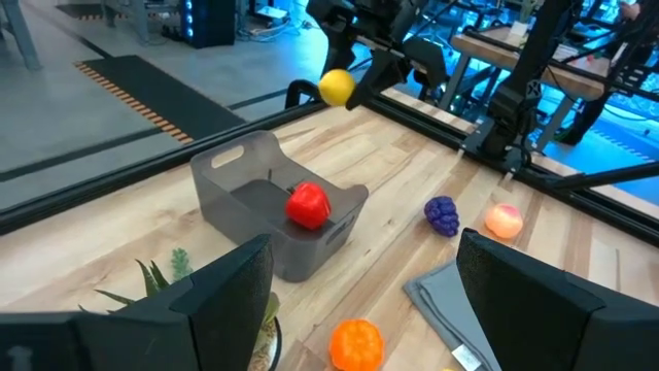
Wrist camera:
The physical width of the red toy fruit at 307,205 comes out to 5.4 cm.
Width-wise, the lemon at 337,83 comes in at 3.9 cm.
The lemon at 337,83 sits 38.2 cm from the camera.
